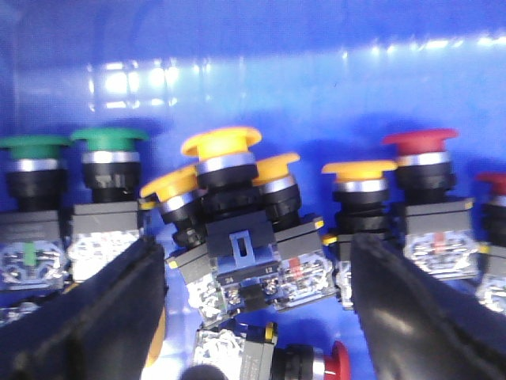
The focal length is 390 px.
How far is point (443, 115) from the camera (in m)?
0.227
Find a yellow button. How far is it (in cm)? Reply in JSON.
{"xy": [229, 140], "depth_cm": 17.1}
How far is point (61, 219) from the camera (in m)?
0.196
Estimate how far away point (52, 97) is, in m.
0.227
